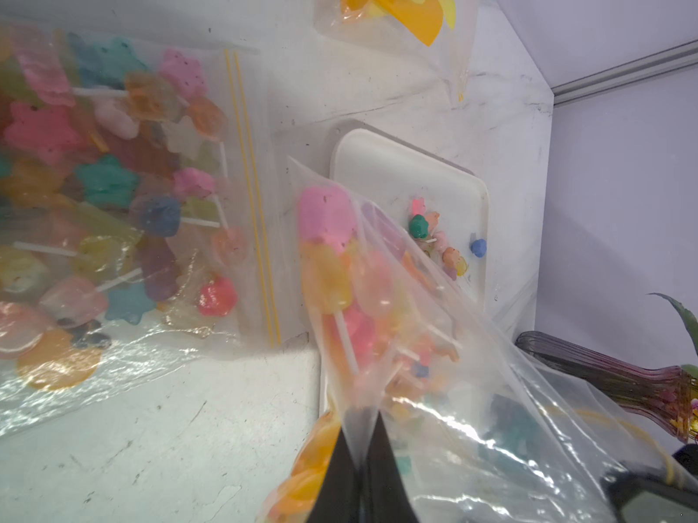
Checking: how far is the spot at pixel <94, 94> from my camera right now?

The camera is 142 mm from the spot at pixel <94, 94>.

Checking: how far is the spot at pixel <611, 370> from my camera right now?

The camera is 421 mm from the spot at pixel <611, 370>.

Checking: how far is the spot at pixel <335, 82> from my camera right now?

The camera is 242 mm from the spot at pixel <335, 82>.

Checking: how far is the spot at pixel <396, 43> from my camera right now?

The camera is 284 mm from the spot at pixel <396, 43>.

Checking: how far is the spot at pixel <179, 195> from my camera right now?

The camera is 167 mm from the spot at pixel <179, 195>.

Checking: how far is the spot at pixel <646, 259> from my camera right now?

The camera is 510 mm from the spot at pixel <646, 259>.

